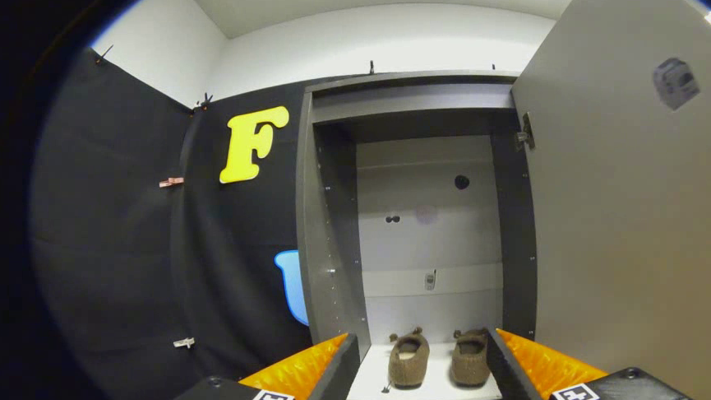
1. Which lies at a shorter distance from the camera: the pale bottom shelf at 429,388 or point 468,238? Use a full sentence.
Between point 468,238 and the pale bottom shelf at 429,388, the nearer to the camera turns out to be the pale bottom shelf at 429,388.
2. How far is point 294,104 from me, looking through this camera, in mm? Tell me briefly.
The distance between the lens and point 294,104 is 880 millimetres.
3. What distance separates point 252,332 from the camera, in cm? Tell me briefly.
Point 252,332 lies at roughly 73.6 centimetres from the camera.
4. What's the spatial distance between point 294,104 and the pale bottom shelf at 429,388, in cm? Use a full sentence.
The straight-line distance between point 294,104 and the pale bottom shelf at 429,388 is 98.3 centimetres.
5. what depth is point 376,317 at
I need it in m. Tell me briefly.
From the lens, point 376,317 is about 0.611 metres away.
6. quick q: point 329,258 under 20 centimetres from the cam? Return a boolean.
false
